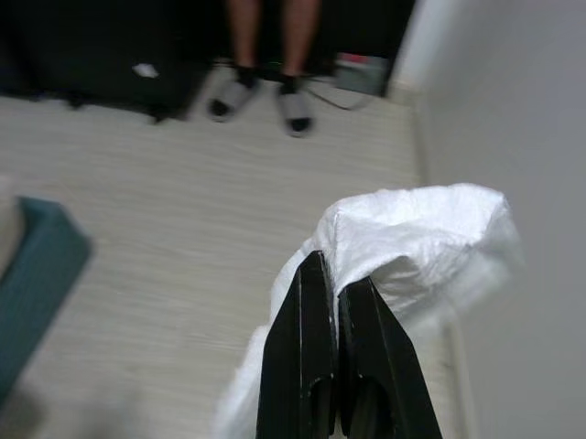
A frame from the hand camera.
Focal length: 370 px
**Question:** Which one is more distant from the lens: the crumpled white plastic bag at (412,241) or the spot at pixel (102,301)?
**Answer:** Looks like the spot at pixel (102,301).

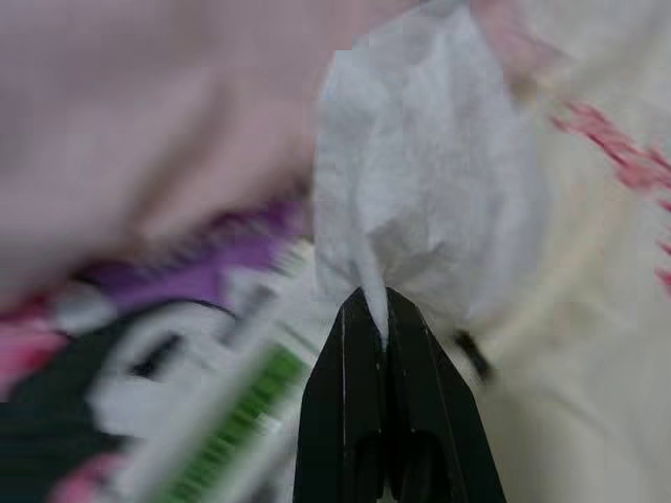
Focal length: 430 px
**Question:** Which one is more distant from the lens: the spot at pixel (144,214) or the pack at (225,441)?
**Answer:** Looks like the spot at pixel (144,214).

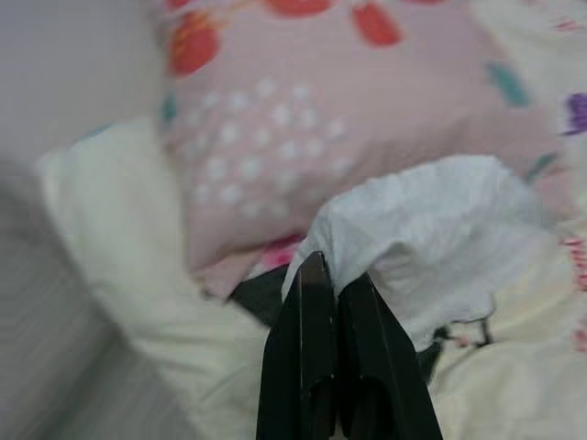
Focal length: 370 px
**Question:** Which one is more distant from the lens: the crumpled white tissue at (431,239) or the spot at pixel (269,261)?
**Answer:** Looks like the spot at pixel (269,261).

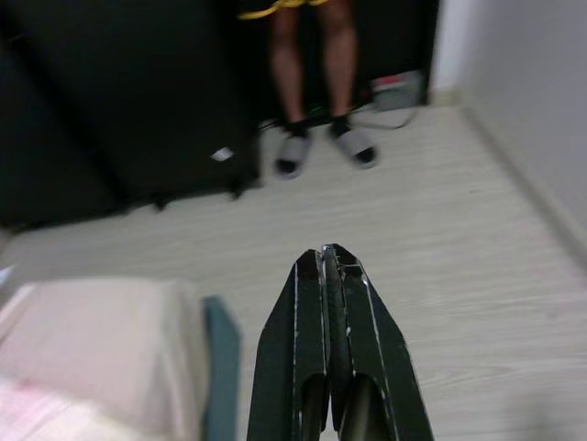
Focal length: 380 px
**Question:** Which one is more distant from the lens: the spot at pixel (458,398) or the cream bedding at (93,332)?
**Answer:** Looks like the spot at pixel (458,398).

